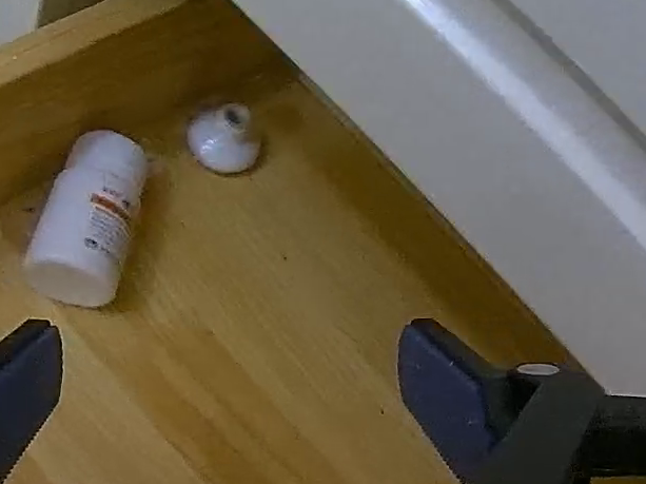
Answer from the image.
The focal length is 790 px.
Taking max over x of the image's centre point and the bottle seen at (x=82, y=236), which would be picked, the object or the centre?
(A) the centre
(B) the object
A
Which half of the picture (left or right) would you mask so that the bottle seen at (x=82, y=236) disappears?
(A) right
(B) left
B
